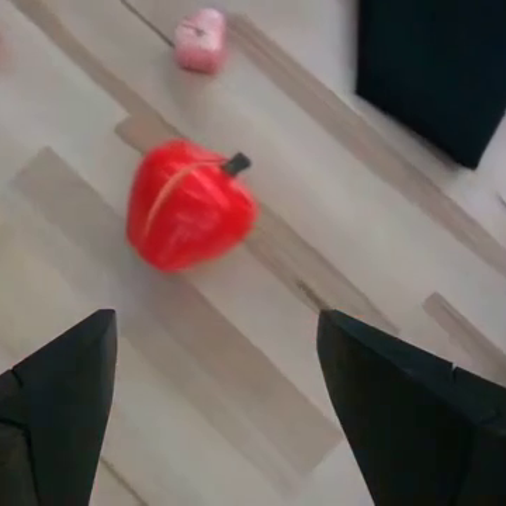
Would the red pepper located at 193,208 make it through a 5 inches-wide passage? Yes
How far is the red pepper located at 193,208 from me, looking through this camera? 0.194 meters
